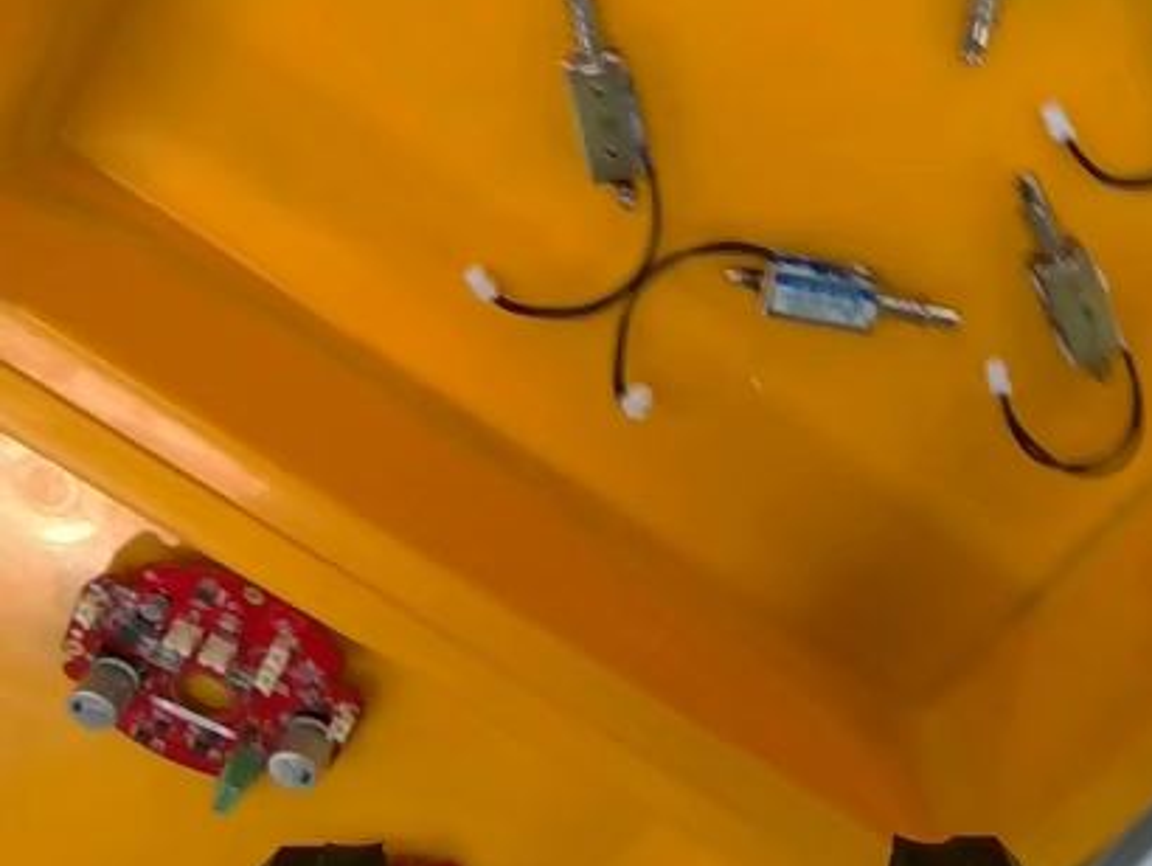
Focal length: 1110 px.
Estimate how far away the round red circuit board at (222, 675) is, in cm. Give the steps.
True span: about 8.9 cm
Edges: (73, 612), (353, 730)
Span in pixels = sqrt((353 - 73)^2 + (730 - 612)^2) = 304 px
Depth = focal length * true span / span in pixels = 1110 * 8.9 / 304 = 32.5 cm
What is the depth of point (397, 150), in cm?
28.7
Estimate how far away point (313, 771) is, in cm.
33.1
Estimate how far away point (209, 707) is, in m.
0.35
